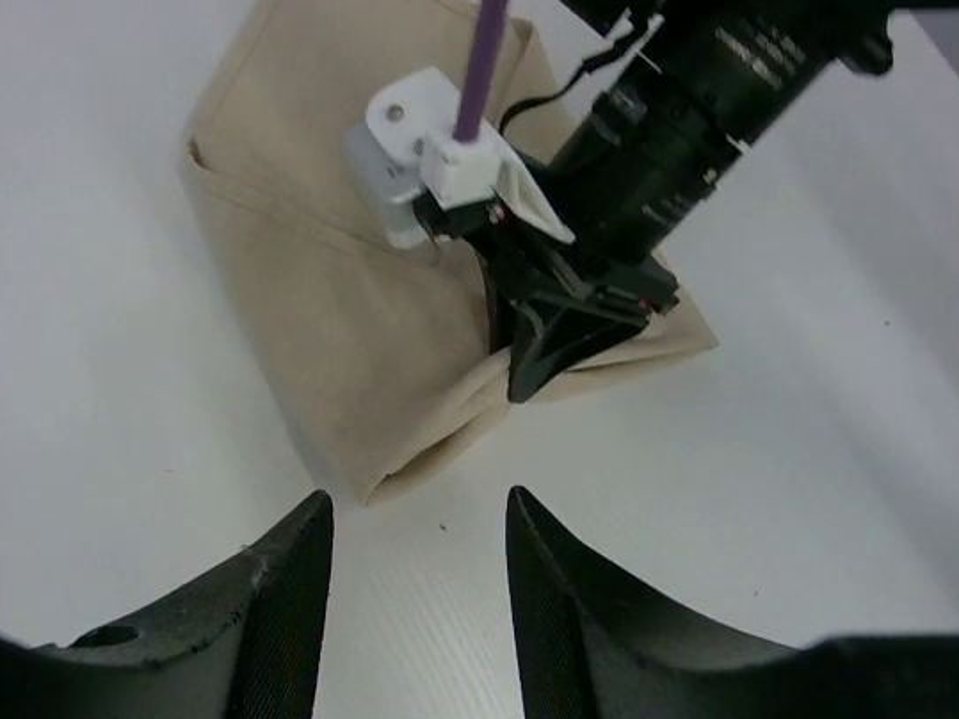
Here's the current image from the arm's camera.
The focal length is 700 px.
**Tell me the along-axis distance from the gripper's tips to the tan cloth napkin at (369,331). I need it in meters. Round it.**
0.19 meters

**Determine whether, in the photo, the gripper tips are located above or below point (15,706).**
Above

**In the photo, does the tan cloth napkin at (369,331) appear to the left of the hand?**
Yep

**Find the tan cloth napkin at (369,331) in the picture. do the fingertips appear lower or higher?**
Lower

